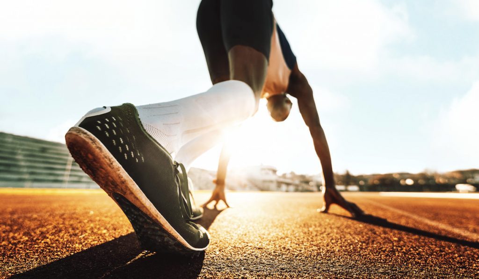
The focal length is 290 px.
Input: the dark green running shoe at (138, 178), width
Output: about 10.6cm
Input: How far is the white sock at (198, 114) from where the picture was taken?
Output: about 52.4cm
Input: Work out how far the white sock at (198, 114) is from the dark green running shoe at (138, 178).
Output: about 16.4cm
